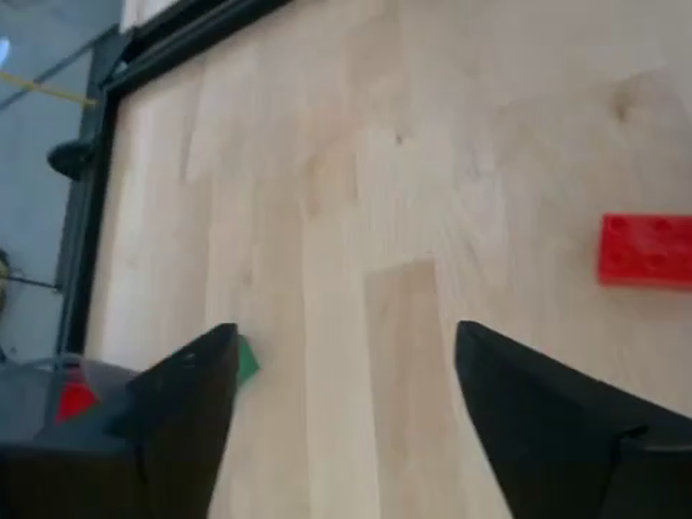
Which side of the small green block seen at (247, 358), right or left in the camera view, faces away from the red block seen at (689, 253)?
left
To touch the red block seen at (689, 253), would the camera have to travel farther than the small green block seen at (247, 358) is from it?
yes
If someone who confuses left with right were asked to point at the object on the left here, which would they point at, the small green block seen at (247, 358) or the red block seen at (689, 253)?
the red block
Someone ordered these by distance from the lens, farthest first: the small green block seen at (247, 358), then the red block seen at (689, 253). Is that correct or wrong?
wrong
